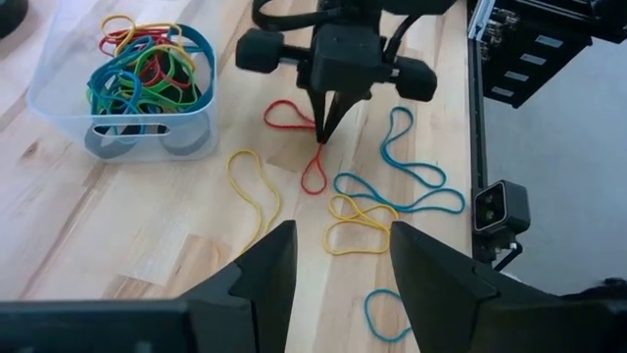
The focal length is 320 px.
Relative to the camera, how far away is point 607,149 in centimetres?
158.2

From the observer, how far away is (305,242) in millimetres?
300

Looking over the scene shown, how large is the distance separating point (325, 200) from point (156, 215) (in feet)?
0.528

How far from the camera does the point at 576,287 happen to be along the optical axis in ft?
3.972

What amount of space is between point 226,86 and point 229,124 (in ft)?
0.180

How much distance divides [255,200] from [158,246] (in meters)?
0.095

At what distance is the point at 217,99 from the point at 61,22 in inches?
8.74

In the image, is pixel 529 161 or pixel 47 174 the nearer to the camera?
pixel 47 174

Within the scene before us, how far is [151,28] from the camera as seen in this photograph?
356 mm

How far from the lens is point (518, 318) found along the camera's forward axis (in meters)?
0.049

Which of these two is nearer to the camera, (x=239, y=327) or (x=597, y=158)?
(x=239, y=327)

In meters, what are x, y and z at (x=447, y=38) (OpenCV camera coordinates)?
(0.200, -0.215, 0.481)

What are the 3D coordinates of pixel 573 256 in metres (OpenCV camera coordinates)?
(1.043, 0.312, 1.271)

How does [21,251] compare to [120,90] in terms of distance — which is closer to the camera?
[21,251]

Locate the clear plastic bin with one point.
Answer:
(122, 98)

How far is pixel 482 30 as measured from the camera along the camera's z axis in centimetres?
48.8

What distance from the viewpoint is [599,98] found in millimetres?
1759

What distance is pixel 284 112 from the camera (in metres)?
0.369
